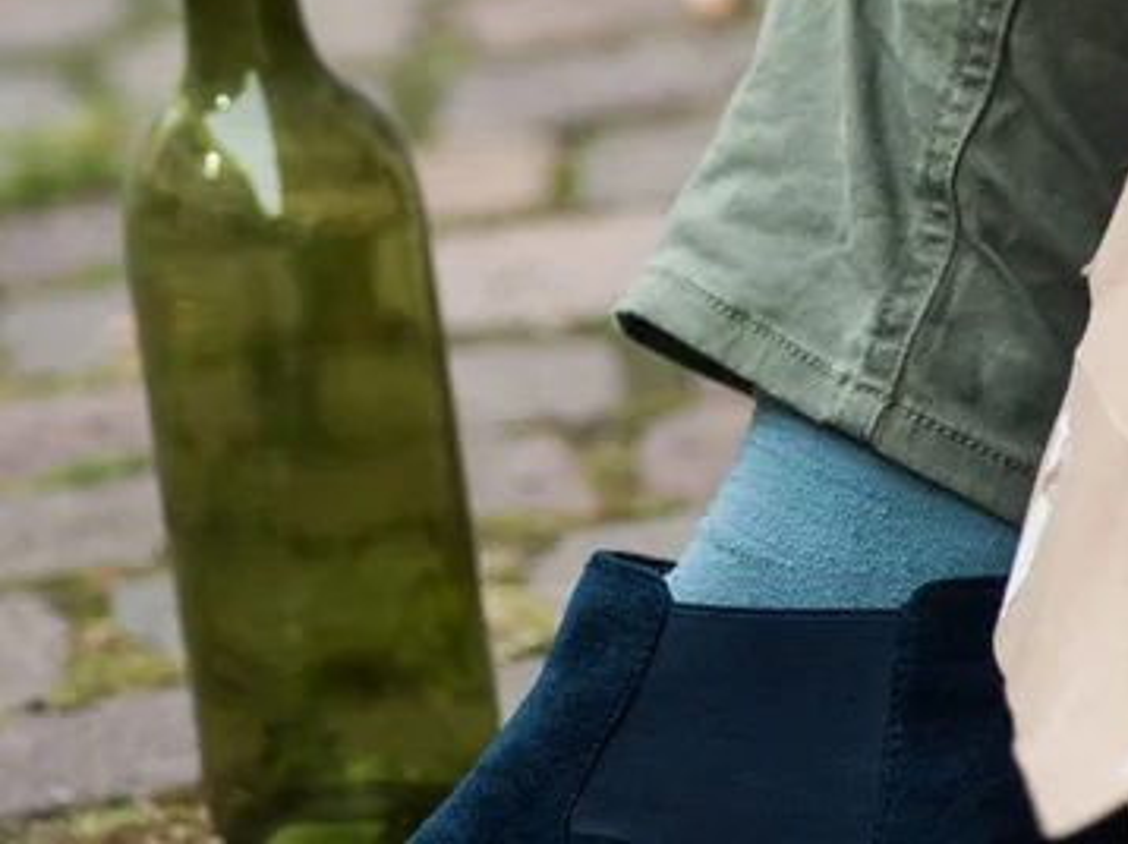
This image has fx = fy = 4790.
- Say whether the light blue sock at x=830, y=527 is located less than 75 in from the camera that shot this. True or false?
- true
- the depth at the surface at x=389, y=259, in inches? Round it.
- Close to 58 in.
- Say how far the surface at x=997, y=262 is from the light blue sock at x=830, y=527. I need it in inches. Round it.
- ~3 in
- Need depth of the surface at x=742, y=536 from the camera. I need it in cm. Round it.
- It's roughly 131 cm from the lens.
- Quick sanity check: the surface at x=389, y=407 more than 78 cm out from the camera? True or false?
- true
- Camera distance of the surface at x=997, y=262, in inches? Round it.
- Estimated at 52 in.
